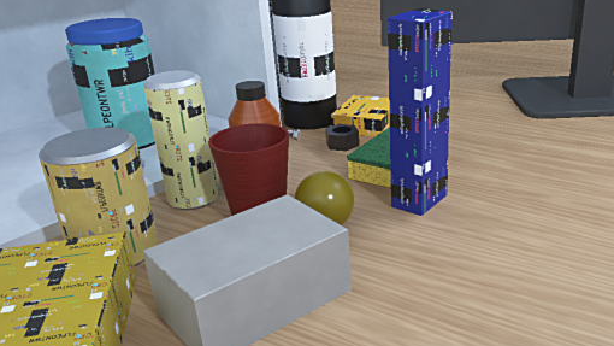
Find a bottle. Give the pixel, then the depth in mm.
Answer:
(302, 21), 758 mm

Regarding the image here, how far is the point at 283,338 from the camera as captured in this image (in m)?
0.439

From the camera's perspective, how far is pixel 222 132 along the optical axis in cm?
59.7

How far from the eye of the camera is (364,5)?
166.9cm

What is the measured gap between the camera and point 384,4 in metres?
0.822

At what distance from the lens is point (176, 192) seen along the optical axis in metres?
0.624

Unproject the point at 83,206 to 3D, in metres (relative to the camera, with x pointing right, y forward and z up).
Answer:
(-0.177, 0.506, -0.027)

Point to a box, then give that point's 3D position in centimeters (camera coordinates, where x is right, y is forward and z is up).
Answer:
(419,107), at (10.3, 53.5, 5.9)

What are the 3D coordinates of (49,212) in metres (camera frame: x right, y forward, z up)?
(-0.250, 0.624, -0.039)

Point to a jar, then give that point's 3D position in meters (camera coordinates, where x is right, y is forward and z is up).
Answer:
(112,75), at (-0.217, 0.710, 0.110)

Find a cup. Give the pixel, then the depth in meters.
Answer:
(253,168), 0.552 meters

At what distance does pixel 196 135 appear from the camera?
0.603 metres

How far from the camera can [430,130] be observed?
0.554 metres

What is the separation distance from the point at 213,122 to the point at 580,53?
0.520m

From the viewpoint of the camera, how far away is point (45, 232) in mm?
599
